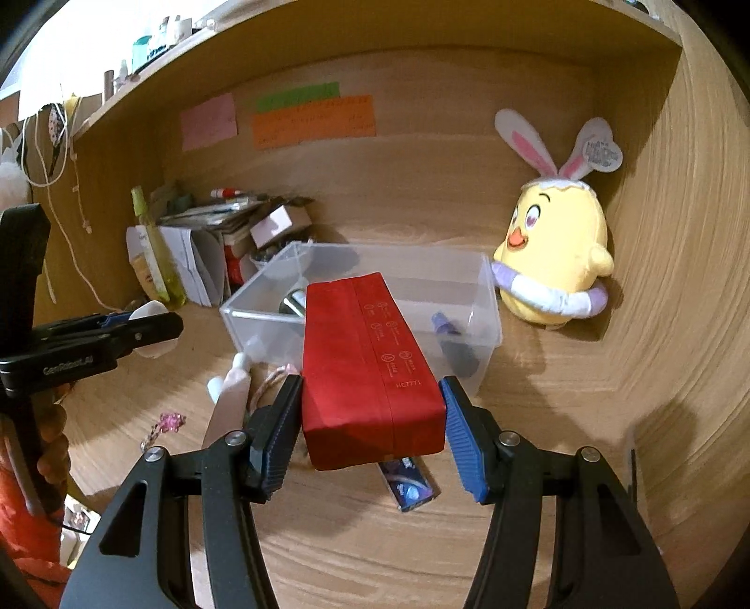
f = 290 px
[request] Measure the width of the red pack from the image. Answer in inches. Answer in JSON.
[reply] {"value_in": 2.0}
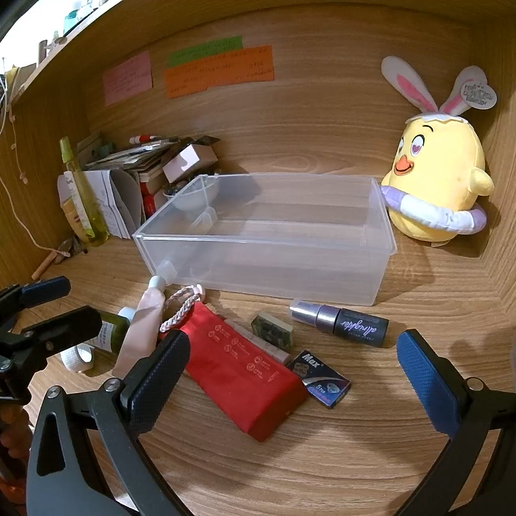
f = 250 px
[request] Measure the width of the dark bottle from the image. Answer in inches. Answer in JSON.
[reply] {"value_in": 0.9}
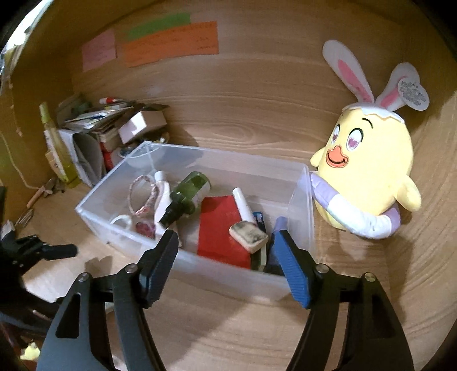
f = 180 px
[request] Measure the width of the green bottle at (189, 193) from the image. Answer in inches. Answer in JSON.
[reply] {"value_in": 1.6}
